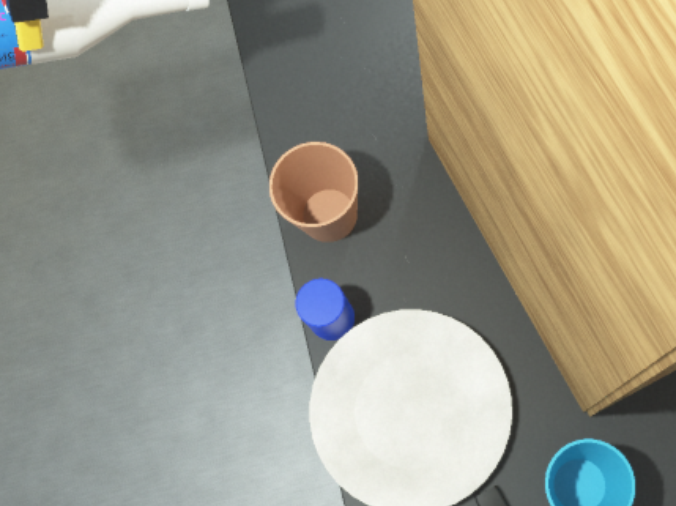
The z-distance from the camera to the cylinder near x=325, y=309 is 90.9 cm.
The camera sees the plate near x=410, y=412 at a depth of 95.2 cm.
The distance from the cup near x=590, y=484 to the cylinder near x=325, y=309 is 32.5 cm.
The range from the camera to the surface at x=501, y=246 is 91.3 cm.
